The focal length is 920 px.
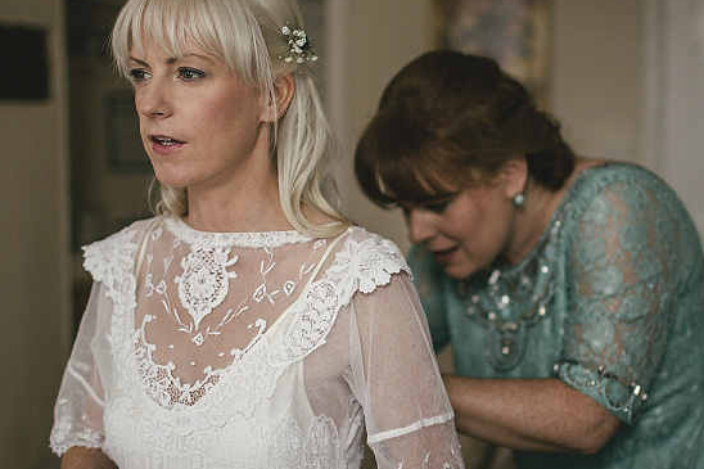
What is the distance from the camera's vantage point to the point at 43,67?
3.44 metres

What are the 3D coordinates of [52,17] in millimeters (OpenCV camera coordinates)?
(-1092, -796, 3488)

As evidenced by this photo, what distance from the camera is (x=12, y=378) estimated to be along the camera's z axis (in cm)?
331

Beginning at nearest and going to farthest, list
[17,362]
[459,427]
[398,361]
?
[398,361]
[459,427]
[17,362]

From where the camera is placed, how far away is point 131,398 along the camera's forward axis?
1266mm

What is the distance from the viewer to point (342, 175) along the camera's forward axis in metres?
3.91

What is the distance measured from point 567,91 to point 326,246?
2.65 metres

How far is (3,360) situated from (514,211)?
2332 mm

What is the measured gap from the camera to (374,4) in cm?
385

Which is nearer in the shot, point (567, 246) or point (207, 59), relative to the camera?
point (207, 59)

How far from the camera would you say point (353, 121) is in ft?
12.7

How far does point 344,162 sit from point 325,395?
285 cm

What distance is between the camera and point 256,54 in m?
1.23

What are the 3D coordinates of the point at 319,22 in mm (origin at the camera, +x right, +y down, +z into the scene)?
(-149, -995, 4343)

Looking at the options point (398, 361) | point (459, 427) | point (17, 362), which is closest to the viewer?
point (398, 361)

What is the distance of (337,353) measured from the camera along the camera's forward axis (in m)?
1.18

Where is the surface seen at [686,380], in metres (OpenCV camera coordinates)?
(0.55, 0.24, 1.47)

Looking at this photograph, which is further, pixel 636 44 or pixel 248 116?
pixel 636 44

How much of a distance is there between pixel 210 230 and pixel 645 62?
266cm

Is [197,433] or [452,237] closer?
[197,433]

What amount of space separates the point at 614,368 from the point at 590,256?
0.58 ft

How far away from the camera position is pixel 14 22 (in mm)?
3297

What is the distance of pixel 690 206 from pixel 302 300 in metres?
2.72
